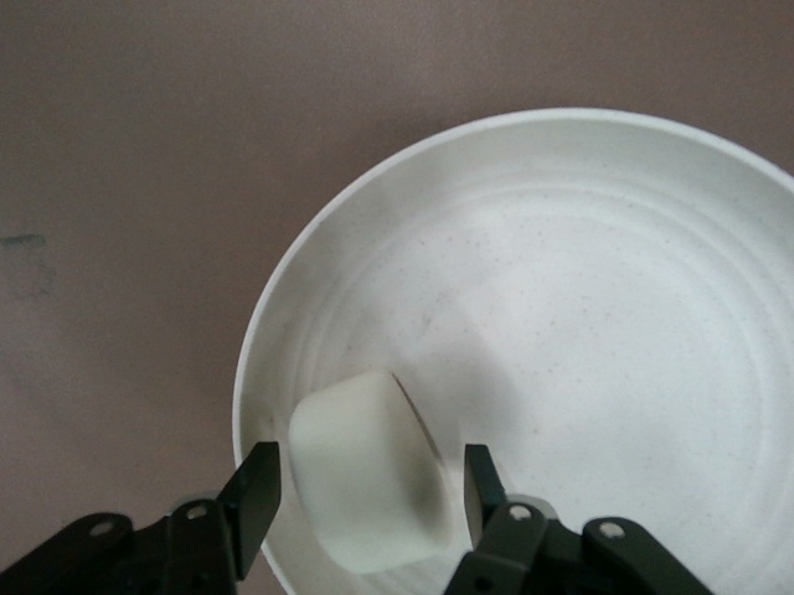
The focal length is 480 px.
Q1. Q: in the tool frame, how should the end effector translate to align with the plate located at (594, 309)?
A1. 2.8 inches to the right / 2.4 inches up

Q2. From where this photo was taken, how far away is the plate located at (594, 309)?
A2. Approx. 6.0 inches

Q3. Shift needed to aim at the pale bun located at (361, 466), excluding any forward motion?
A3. 0.0 inches to the left / 0.7 inches up

